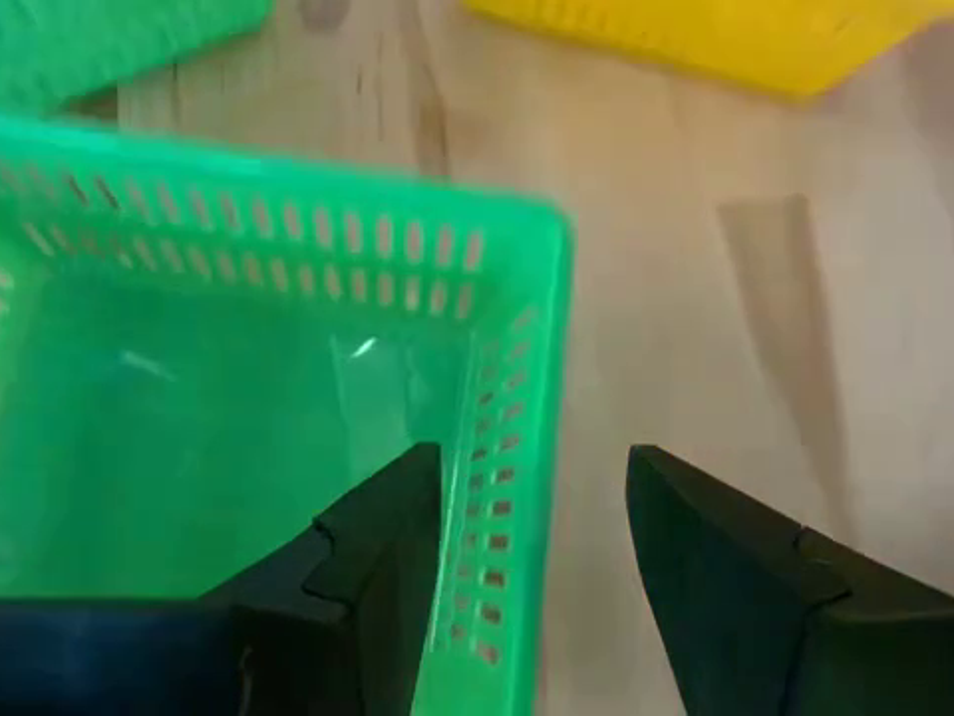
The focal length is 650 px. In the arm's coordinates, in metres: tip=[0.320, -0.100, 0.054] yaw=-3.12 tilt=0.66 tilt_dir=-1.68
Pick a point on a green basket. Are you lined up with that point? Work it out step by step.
Green basket: pixel (171, 327)
Where the gripper would land if it went straight down: (541, 480)
Error right in the picture ≈ -0.092 m
Error up in the picture ≈ 0.049 m
Picture right, in the arm's axes = (cos(yaw), sin(yaw)) = (cos(-3.12), sin(-3.12)) = (-1.000, -0.022)
Picture up, in the arm's axes = (-sin(yaw), cos(yaw)) = (0.022, -1.000)
Move = error right × picture right + error up × picture up = -0.092 × (-1.000, -0.022) + 0.049 × (0.022, -1.000) = (0.093, -0.047) m
Target = tip + move = (0.320, -0.100) + (0.093, -0.047) = (0.413, -0.147) m
Length of the move = √(0.093² + (-0.047)²) = 0.104 m
Lined up (within 0.02 m)? 0.104 ≥ 0.02, so no
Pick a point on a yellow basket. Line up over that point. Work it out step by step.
Yellow basket: pixel (786, 46)
Where the gripper would land if it went straight down: (541, 480)
Error right in the picture ≈ 0.087 m
Error up in the picture ≈ 0.137 m
Picture right, in the arm's axes = (cos(yaw), sin(yaw)) = (cos(-3.12), sin(-3.12)) = (-1.000, -0.022)
Picture up, in the arm's axes = (-sin(yaw), cos(yaw)) = (0.022, -1.000)
Move = error right × picture right + error up × picture up = 0.087 × (-1.000, -0.022) + 0.137 × (0.022, -1.000) = (-0.084, -0.139) m
Target = tip + move = (0.320, -0.100) + (-0.084, -0.139) = (0.236, -0.239) m
Length of the move = √((-0.084)² + (-0.139)²) = 0.162 m
Lined up to begin with (within 0.02 m)? 0.162 ≥ 0.02, so no
